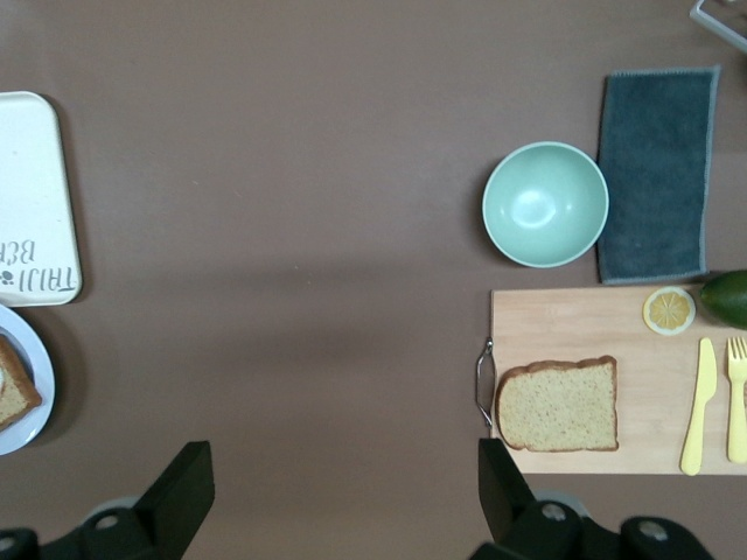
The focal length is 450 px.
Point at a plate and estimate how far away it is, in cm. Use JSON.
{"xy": [32, 352], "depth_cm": 57.8}
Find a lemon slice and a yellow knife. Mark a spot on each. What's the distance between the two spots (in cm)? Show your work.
Lemon slice: pixel (670, 306), depth ~ 52.8 cm
Yellow knife: pixel (691, 461), depth ~ 55.5 cm
Gap across the image ~ 19.9 cm
Depth gap = 55.5 - 52.8 = 2.7 cm
Straight-line distance = sqrt(gap across the image**2 + depth gap**2) = sqrt(19.9**2 + 2.7**2) = 20.1 cm
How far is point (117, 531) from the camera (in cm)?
9.9
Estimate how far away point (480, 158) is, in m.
0.529
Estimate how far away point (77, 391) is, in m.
0.612
